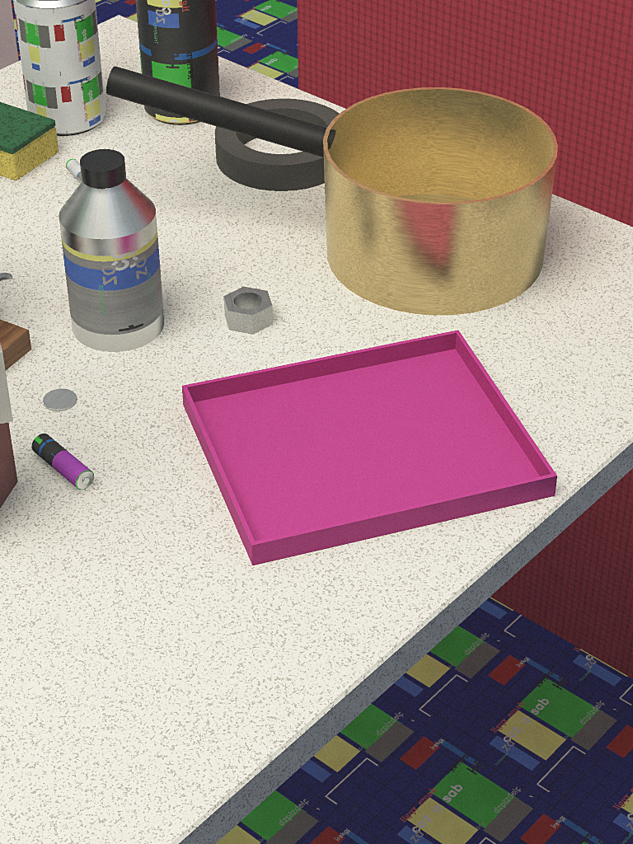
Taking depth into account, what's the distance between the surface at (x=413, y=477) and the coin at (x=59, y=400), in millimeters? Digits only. 249
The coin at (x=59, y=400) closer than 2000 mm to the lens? yes
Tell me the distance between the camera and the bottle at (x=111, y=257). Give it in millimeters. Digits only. 1127
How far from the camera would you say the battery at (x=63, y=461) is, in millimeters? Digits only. 1063
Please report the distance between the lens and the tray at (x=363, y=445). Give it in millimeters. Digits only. 1090
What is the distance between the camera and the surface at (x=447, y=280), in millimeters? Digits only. 1189
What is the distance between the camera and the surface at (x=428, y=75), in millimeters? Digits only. 1736
